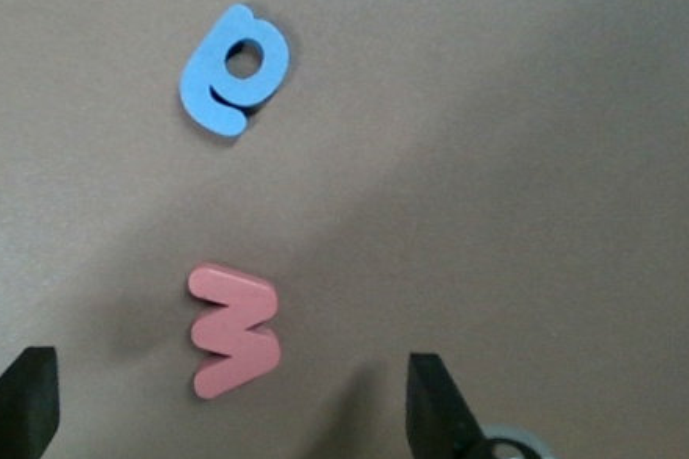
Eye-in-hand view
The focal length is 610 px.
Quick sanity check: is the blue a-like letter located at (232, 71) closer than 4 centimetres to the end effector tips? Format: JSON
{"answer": false}
